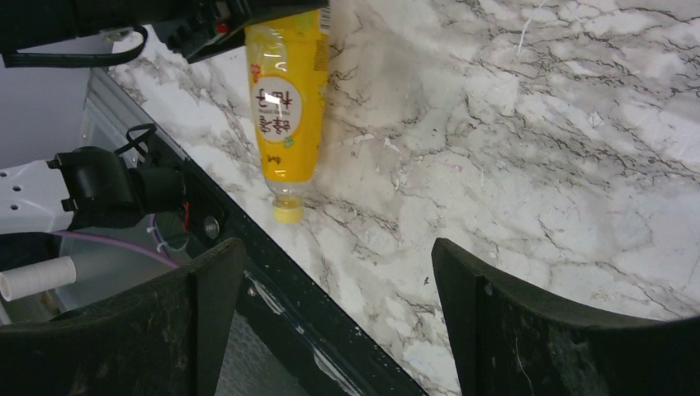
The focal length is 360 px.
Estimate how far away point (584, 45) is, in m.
0.243
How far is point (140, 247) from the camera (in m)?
0.557
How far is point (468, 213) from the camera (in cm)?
30.0
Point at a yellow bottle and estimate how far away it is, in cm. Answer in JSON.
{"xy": [287, 40], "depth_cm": 25.9}
